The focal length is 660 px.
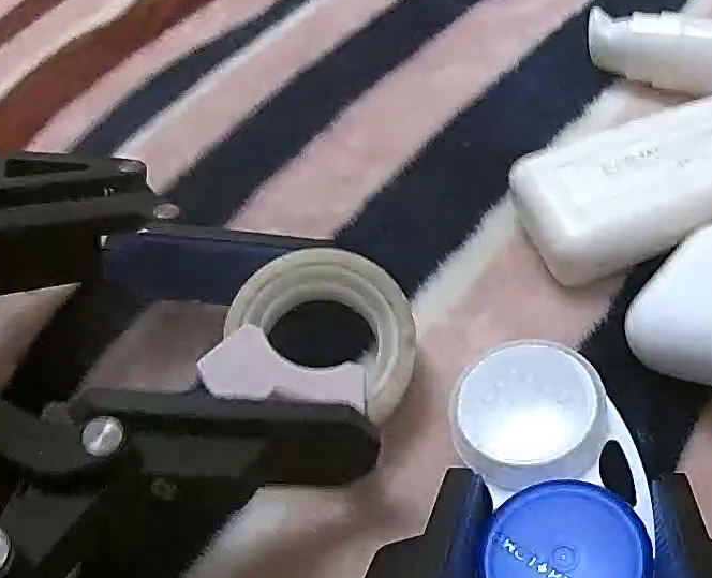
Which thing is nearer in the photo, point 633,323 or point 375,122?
point 633,323

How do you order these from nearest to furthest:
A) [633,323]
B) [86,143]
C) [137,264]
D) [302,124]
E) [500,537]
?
1. [500,537]
2. [633,323]
3. [137,264]
4. [302,124]
5. [86,143]

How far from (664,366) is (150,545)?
0.121m

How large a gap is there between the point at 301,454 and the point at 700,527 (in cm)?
6.9

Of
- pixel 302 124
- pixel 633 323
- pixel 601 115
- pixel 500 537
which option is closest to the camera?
pixel 500 537

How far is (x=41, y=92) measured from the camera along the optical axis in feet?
0.962

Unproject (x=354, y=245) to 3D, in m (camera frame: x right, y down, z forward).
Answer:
(-0.001, -0.012, 0.176)

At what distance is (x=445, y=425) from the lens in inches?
5.40

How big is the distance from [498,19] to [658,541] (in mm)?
190

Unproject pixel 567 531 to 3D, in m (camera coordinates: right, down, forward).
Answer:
(0.033, 0.040, 0.098)

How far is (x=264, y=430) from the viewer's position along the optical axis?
11.2 centimetres

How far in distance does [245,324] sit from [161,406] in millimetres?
40

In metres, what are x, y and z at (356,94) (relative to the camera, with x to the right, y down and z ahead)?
(-0.002, -0.064, 0.214)

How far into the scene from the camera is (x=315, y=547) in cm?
13.0

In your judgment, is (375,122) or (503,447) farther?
(375,122)

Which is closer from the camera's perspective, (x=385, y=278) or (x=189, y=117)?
(x=385, y=278)

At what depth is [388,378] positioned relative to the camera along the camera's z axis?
0.139 metres

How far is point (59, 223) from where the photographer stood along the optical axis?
147mm

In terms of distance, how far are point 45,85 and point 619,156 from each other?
0.278 metres

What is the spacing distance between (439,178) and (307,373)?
0.074 m

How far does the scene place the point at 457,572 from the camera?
9.0 cm

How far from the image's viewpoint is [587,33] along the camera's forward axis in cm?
20.6

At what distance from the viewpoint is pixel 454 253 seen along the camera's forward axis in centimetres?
16.4
